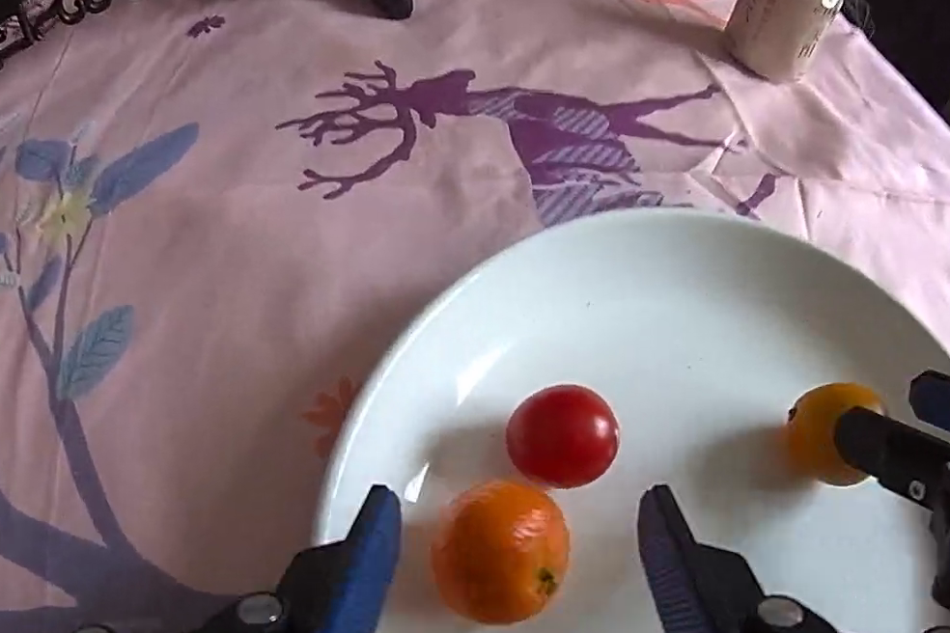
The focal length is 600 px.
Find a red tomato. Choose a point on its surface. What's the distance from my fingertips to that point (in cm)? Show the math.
Where the fingertips would meet: at (515, 500), depth ≈ 13.1 cm
Red tomato: at (562, 432), depth ≈ 16.2 cm
Forward = object depth − fingertip depth = 16.2 − 13.1 = 3.1 cm
Right of the fingertips ≈ 1.3 cm
Down from the fingertips ≈ -1.1 cm
Distance = √(forward² + right² + down²) = √(3.1² + 1.3² + (-1.1)²) = 3.5 cm
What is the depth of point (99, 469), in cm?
16.4
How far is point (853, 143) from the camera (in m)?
0.307
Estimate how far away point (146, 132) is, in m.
0.242
